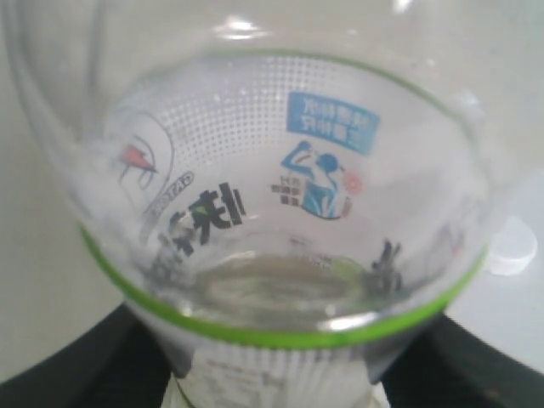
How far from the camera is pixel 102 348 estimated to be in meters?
0.079

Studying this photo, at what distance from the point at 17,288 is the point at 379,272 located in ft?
0.616

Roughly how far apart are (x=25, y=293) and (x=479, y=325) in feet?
0.707

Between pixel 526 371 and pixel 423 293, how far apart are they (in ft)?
0.518

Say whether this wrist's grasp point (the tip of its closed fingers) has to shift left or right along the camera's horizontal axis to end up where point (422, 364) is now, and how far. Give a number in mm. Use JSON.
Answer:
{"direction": "right", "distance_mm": 28}

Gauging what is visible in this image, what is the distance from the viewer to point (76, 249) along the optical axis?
0.718 ft

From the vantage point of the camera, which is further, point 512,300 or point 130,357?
point 512,300

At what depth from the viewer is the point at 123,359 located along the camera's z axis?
3.09 inches

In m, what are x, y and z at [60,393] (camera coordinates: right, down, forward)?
(-0.032, 0.031, 0.064)

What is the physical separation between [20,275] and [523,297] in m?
0.249

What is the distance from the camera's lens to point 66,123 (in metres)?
0.306

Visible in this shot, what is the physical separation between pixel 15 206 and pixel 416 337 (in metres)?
0.229

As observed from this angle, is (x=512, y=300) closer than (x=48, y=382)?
No

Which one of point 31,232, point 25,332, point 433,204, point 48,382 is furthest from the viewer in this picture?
point 433,204

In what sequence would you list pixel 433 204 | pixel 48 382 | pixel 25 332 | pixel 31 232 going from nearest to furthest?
1. pixel 48 382
2. pixel 25 332
3. pixel 31 232
4. pixel 433 204

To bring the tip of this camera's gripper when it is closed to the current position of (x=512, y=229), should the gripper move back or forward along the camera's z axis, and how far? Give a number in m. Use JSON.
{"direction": "forward", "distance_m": 0.122}

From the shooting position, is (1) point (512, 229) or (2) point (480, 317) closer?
(2) point (480, 317)

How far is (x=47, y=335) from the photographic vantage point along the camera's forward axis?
0.187 m

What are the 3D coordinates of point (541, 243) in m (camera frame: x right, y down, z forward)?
(0.152, 0.032, 0.237)

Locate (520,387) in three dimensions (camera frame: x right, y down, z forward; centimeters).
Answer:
(3.9, 3.1, 6.5)

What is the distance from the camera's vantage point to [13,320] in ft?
0.627

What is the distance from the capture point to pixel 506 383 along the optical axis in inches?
2.62

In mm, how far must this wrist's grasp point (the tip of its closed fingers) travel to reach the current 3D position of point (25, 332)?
133

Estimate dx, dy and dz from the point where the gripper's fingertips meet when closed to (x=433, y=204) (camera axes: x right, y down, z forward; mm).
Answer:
(108, -22, 164)

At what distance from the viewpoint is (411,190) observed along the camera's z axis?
0.956 feet

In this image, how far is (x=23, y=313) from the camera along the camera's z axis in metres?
0.194

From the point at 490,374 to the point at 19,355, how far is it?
0.610 feet
